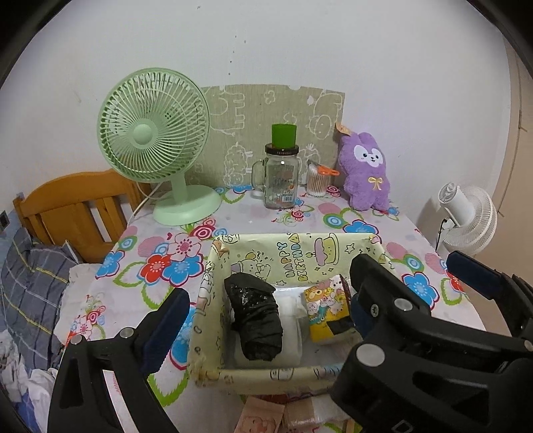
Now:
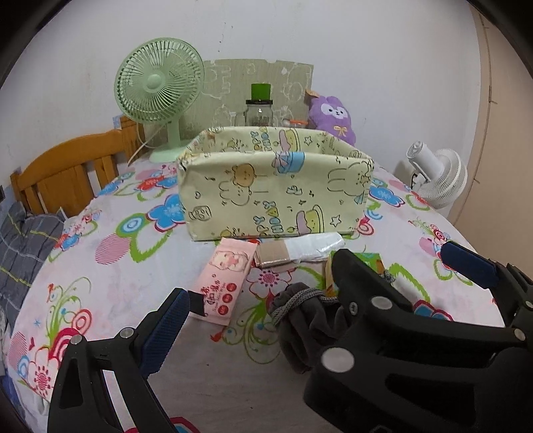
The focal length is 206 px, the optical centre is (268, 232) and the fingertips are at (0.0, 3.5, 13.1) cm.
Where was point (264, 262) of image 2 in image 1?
[291, 423]
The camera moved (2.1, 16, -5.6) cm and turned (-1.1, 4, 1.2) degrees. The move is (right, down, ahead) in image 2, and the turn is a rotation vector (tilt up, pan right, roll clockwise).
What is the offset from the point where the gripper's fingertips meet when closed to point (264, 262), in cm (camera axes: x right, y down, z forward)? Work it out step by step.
Same point in image 1: (291, 423)
Lens distortion: too large to triangulate
Estimated depth ≈ 19.4 cm
Right of the camera = (x − centre x) × depth / focal length = (264 − 268) × 19.4 / 206 = -0.4 cm
Down from the camera = (y − centre y) × depth / focal length = (262 − 232) × 19.4 / 206 = 2.8 cm
Offset = (right, down, depth) − fingertips = (-0.4, 2.8, 19.4) − (0.0, 3.5, 13.1) = (-0.4, -0.7, 6.3) cm
If I closed now, would that point be between the fingertips? no
